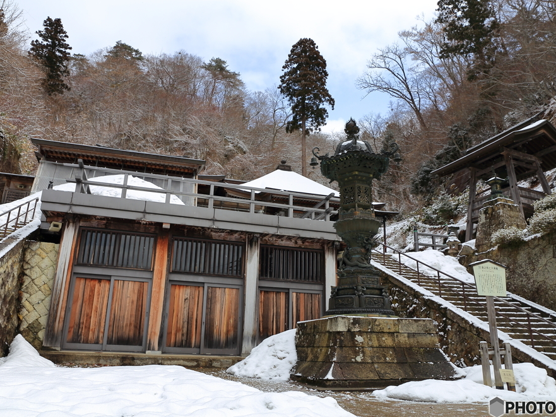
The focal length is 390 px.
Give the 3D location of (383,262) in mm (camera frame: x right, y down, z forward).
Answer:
(3824, 1969, 14330)

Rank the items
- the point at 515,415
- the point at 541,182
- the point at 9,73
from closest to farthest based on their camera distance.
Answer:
the point at 515,415, the point at 541,182, the point at 9,73

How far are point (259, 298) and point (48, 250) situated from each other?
5987 mm

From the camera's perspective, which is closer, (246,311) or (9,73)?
(246,311)

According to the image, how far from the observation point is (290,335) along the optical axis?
940cm

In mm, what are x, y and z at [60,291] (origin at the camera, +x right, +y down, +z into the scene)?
(-5598, 2147, 10143)

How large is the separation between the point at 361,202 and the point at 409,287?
4330mm

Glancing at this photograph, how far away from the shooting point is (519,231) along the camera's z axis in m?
13.1

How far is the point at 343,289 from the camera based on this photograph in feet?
27.5

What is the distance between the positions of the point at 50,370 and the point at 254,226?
6270 millimetres

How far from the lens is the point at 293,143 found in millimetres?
37088

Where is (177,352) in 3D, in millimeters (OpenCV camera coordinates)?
(-2742, 3906, 10688)

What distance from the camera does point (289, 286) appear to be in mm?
12189

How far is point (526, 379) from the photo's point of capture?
22.9 ft

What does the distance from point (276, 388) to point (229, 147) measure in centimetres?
2871

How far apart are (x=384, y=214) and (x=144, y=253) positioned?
11.8m

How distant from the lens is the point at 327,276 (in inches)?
492

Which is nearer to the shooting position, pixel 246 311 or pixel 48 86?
pixel 246 311

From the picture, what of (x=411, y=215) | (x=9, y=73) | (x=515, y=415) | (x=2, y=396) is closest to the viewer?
(x=2, y=396)

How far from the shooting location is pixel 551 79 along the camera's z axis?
23.9 metres

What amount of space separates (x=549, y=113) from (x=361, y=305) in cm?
2182

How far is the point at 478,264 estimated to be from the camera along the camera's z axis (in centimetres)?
703
